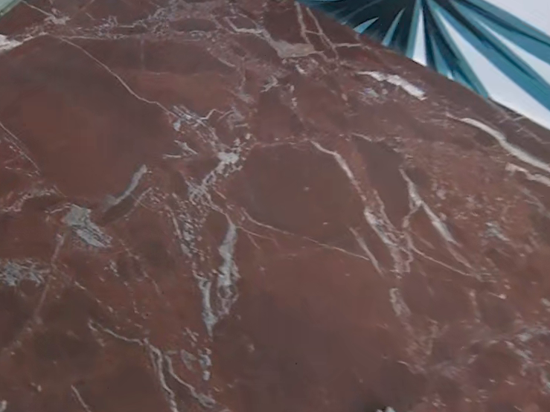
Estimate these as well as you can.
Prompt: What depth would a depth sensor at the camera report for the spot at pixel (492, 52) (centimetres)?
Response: 48.5 centimeters.

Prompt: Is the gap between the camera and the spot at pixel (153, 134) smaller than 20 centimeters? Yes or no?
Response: No.

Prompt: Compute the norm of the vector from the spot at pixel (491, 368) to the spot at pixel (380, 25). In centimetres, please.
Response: 28.8 centimeters.

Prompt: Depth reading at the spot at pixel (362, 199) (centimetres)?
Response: 36.6 centimeters.

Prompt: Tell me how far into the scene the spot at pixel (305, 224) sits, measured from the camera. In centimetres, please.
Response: 33.6 centimeters.

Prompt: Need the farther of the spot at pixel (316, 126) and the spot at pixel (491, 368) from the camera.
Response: The spot at pixel (316, 126).

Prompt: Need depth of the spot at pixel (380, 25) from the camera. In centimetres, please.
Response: 49.0 centimeters.

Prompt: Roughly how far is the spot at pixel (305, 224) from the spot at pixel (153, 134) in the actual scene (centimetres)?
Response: 11.2 centimeters.

